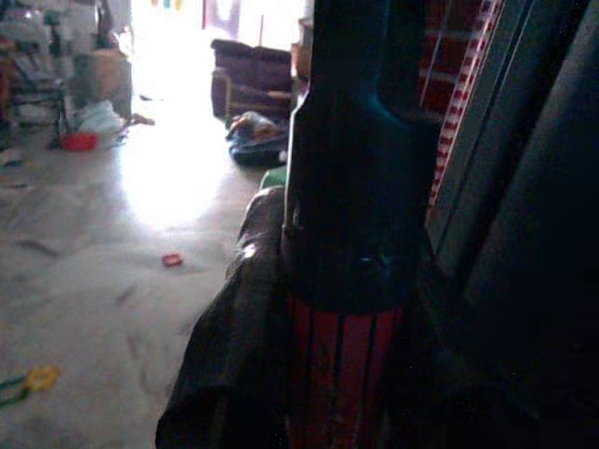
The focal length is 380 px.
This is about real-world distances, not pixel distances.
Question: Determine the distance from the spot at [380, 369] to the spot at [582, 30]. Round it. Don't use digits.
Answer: sixty-three centimetres

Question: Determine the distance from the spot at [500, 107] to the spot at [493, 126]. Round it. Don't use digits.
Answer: three centimetres

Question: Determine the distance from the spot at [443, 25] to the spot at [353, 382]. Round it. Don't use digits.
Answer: fifty-eight centimetres

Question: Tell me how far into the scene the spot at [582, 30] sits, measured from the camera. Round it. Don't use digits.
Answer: fifty centimetres

